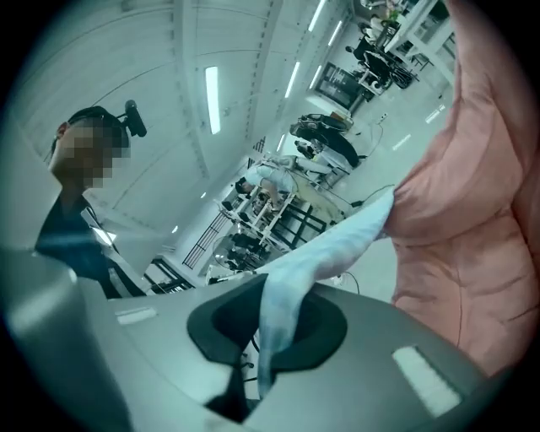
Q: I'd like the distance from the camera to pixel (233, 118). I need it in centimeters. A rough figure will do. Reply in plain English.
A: Pixel (233, 118) has a depth from the camera of 267 centimeters.
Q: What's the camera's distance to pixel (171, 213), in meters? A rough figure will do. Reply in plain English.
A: Pixel (171, 213) appears at a camera distance of 2.81 meters.
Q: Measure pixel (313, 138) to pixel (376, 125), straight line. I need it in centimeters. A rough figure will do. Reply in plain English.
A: The Euclidean distance from pixel (313, 138) to pixel (376, 125) measures 155 centimeters.
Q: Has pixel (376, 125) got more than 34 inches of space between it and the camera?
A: yes
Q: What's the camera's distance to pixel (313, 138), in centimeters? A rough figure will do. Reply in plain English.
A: The estimated depth of pixel (313, 138) from the camera is 201 centimeters.
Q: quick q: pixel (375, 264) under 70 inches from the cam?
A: yes
